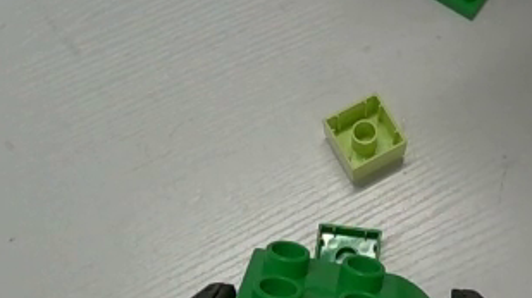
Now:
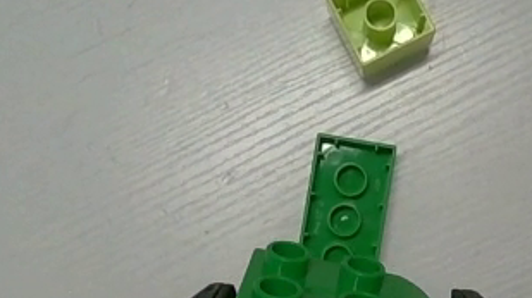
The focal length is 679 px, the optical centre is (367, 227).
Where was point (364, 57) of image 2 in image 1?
[353, 165]
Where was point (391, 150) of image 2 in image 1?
[378, 235]
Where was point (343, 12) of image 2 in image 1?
[336, 132]
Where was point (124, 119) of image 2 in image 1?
[165, 220]
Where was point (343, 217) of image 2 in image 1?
hidden
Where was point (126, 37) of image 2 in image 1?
[167, 158]
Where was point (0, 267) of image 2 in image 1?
out of view
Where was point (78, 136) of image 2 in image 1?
[127, 235]
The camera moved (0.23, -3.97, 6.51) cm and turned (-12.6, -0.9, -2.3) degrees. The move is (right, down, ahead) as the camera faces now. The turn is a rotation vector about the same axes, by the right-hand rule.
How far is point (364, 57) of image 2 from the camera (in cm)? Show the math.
Same point in image 1: (353, 165)
Lens distortion: small
With the camera's turn undone = (353, 165) rotated by (12.6, 0.9, 2.3) degrees = (369, 9)
Shift in y = 9 - 57 = -48 px
Pixels from centre = 9 - 227 = -218 px
Depth = (focal length * move down - pixels from centre * move ahead) / shift = (679 * (-3.97) - (-218) * 6.51) / (-48) = (-2695.63 - (-1419.18)) / (-48) = -1276.45 / (-48) = 26.6 cm
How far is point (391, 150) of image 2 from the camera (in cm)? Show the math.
Same point in image 1: (378, 235)
Lens distortion: small
With the camera's turn undone = (378, 235) rotated by (12.6, 0.9, 2.3) degrees = (392, 84)
Shift in y = 84 - 150 = -66 px
Pixels from centre = 84 - 227 = -143 px
Depth = (focal length * move down - pixels from centre * move ahead) / shift = (679 * (-3.97) - (-143) * 6.51) / (-66) = (-2695.63 - (-930.93)) / (-66) = -1764.7 / (-66) = 26.7 cm
